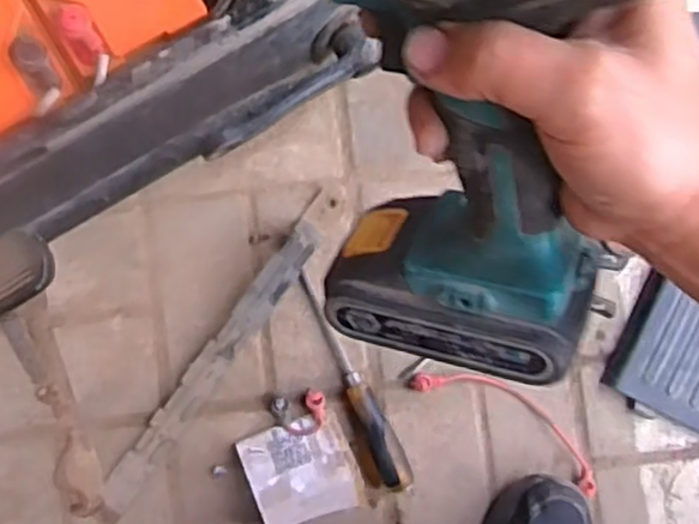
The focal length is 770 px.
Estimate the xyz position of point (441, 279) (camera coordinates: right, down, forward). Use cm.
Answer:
(3.6, 0.7, 31.6)

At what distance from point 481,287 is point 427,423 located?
45.7 cm

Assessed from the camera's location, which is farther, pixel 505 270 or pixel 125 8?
pixel 125 8

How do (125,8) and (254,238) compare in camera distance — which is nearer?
(125,8)

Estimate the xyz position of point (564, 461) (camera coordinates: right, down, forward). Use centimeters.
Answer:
(20.2, 19.0, 76.4)

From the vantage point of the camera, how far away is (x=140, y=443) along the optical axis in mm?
680

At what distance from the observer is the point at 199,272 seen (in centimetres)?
70.9

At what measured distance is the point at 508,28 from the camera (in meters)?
0.243

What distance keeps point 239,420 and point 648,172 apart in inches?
20.80

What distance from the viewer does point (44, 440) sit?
0.671 m

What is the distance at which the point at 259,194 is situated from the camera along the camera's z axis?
727 millimetres

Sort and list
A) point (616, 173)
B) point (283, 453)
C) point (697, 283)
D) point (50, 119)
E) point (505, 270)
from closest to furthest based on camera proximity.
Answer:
point (616, 173)
point (697, 283)
point (505, 270)
point (50, 119)
point (283, 453)

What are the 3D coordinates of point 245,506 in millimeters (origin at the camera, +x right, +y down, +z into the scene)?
(-96, 224, 697)

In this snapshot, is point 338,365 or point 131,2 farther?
point 338,365

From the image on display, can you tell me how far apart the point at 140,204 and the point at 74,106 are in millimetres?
323

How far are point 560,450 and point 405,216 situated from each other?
49.1cm

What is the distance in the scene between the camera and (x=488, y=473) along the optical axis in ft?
2.470

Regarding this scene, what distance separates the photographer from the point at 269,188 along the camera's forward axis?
28.81 inches

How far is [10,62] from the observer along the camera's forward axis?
0.387 metres

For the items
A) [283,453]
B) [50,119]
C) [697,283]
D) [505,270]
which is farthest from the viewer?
[283,453]

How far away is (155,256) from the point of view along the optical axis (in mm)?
701

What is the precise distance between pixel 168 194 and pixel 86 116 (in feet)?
1.061

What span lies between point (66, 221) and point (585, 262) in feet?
1.014
